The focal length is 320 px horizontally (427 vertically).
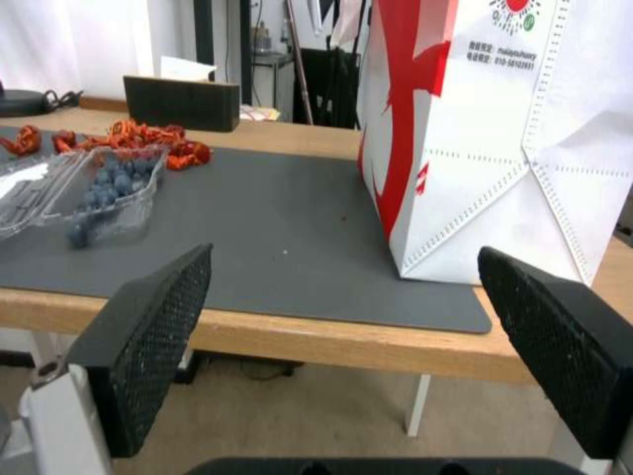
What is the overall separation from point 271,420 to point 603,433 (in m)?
1.159

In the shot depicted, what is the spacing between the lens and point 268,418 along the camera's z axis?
112.2 centimetres

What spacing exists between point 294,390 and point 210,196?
91.7cm

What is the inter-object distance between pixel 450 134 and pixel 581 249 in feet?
0.529

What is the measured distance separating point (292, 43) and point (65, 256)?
2.563 metres

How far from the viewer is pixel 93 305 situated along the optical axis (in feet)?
0.848

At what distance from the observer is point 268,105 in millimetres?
1871

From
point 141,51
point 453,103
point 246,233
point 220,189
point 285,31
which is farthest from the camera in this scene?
point 285,31

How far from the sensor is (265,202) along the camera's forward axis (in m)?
0.439

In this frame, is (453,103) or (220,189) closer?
(453,103)

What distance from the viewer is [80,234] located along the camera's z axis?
316mm

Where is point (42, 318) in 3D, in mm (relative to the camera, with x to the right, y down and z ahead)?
(-225, 49, 262)

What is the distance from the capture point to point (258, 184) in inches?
19.29

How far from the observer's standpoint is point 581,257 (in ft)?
0.993

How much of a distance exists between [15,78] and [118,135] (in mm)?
586

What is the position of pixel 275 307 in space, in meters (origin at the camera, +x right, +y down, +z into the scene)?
(-0.034, 0.043, 0.270)

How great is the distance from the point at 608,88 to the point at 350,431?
1.050m

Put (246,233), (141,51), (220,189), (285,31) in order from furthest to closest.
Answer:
(285,31)
(141,51)
(220,189)
(246,233)

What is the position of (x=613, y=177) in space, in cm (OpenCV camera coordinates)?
(26.3, -4.2, 27.8)

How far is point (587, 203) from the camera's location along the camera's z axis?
286mm

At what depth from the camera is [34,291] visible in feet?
0.872

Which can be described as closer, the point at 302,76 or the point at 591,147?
the point at 591,147

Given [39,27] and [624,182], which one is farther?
[39,27]
